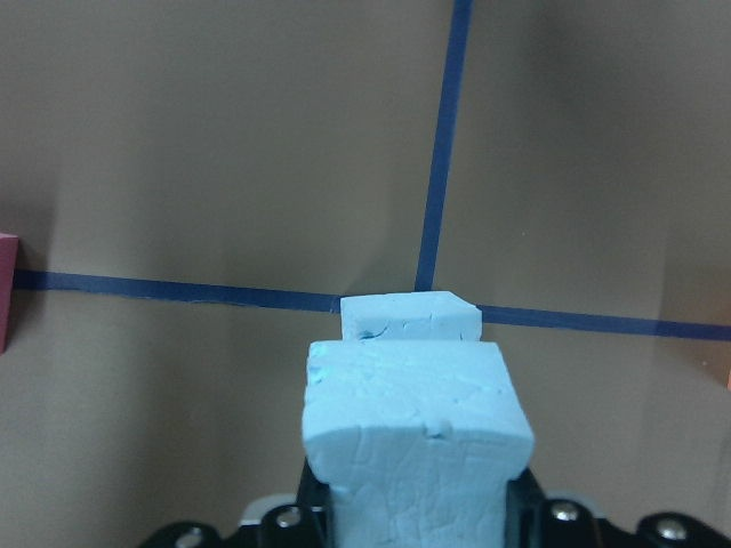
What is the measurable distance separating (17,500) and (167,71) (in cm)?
23.5

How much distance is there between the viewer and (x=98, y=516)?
283 mm

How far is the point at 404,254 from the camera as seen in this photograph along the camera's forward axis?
0.294 meters

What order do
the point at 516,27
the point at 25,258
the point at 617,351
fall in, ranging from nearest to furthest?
the point at 25,258 < the point at 516,27 < the point at 617,351

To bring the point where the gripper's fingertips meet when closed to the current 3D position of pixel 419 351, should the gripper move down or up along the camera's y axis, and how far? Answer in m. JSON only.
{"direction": "up", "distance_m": 0.035}

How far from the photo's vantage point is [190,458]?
0.942 feet

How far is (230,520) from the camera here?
0.294 metres

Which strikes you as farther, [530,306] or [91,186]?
[530,306]

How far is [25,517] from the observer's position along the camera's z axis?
277mm

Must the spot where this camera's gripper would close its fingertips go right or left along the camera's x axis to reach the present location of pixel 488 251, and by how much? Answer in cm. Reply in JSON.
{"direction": "right", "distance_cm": 5.6}

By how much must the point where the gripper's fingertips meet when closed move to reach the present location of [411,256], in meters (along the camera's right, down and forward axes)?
(0.012, -0.069, 0.135)

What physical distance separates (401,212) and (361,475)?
0.599ft

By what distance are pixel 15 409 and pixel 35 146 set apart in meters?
0.133

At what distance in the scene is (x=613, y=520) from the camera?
335mm

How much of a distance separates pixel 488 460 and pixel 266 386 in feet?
0.594

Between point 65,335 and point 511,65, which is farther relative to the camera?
point 511,65

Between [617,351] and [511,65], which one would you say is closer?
[511,65]

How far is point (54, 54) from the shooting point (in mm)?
256

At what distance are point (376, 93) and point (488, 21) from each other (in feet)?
0.242

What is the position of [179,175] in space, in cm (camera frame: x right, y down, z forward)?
(-9.6, -5.2, 27.1)

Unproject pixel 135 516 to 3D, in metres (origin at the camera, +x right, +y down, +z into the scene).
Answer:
(-0.126, 0.130, 0.286)

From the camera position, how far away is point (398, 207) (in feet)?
0.954

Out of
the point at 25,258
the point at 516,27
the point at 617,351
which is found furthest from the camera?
the point at 617,351

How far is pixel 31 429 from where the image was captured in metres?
0.272

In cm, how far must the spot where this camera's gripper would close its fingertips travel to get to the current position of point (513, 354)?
16.8

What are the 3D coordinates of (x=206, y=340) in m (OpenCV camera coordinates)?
(-0.086, 0.034, 0.282)

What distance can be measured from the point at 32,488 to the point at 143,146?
0.614 ft
